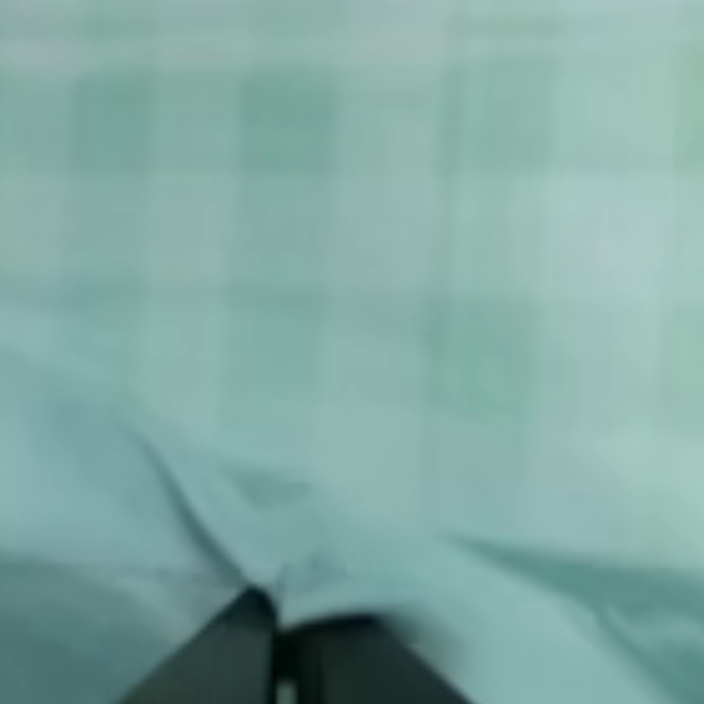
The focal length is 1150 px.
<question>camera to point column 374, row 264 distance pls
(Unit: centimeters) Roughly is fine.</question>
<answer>approx. 42 cm</answer>
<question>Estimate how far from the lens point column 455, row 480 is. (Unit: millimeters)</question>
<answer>approx. 398 mm</answer>
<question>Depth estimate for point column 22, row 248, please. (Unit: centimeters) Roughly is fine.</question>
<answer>approx. 48 cm</answer>
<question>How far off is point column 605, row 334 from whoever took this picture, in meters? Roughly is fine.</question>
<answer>approx. 0.38 m</answer>
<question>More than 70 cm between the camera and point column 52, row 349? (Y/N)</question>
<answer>N</answer>
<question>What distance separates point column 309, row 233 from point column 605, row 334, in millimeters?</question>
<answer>approx. 115 mm</answer>
